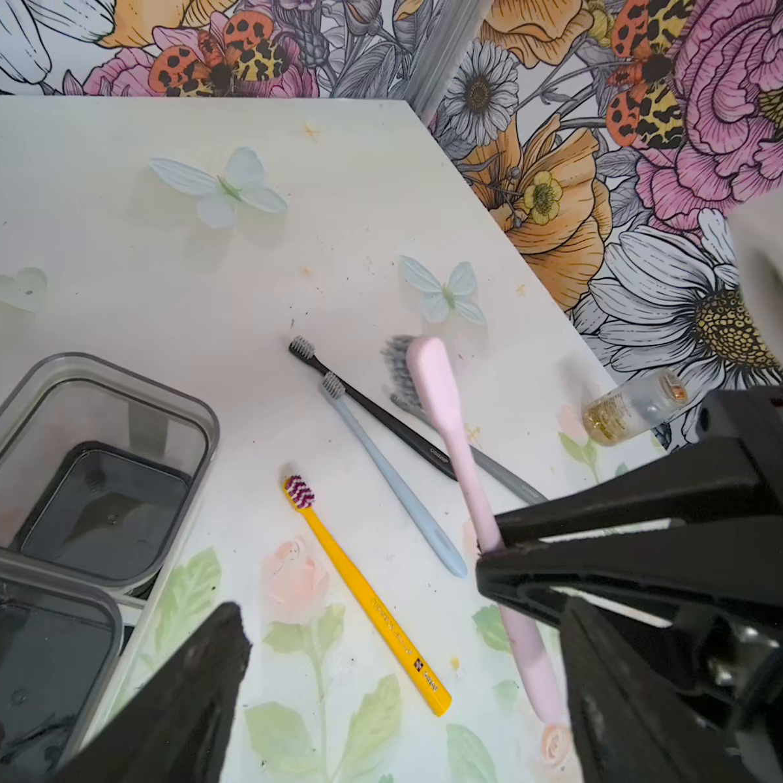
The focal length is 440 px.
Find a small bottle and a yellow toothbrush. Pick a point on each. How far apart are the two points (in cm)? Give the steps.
Small bottle: pixel (632, 406), depth ≈ 45.5 cm
Yellow toothbrush: pixel (363, 590), depth ≈ 30.3 cm
Difference in the image plane ≈ 28.6 cm
Depth difference = 45.5 − 30.3 = 15.2 cm
Straight-line distance = √(difference in the image plane² + depth difference²) = √(28.6² + 15.2²) = 32.4 cm
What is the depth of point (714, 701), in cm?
12.1
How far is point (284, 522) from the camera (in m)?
0.305
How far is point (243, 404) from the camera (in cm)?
33.0
